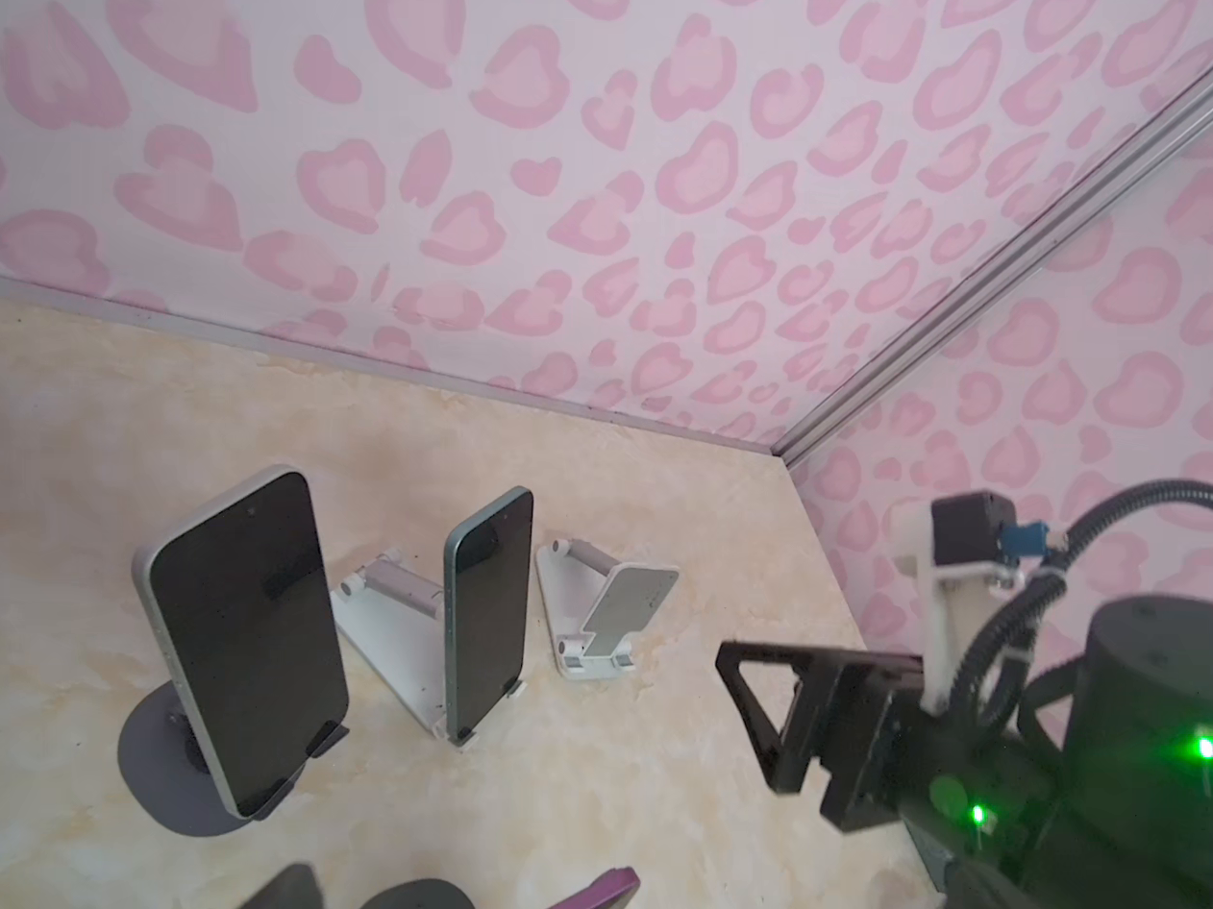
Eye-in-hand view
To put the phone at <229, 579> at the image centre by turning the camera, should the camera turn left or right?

Left.

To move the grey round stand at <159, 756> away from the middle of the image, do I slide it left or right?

Left.

